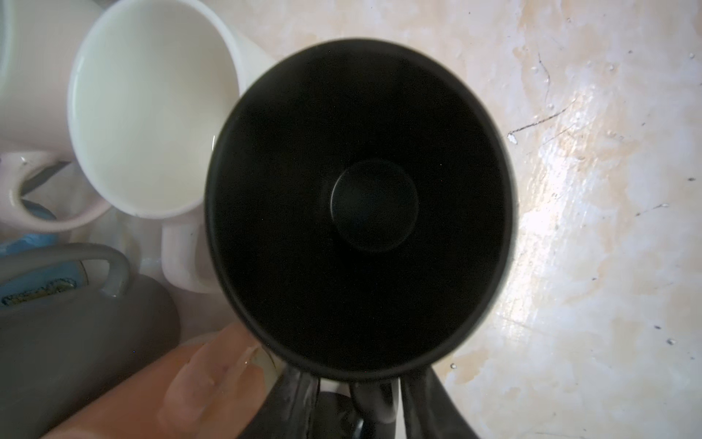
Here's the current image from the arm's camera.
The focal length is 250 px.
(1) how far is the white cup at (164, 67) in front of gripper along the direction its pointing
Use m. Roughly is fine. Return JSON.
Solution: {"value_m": 0.07}
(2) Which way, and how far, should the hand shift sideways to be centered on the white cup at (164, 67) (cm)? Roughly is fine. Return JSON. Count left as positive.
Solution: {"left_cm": 9}
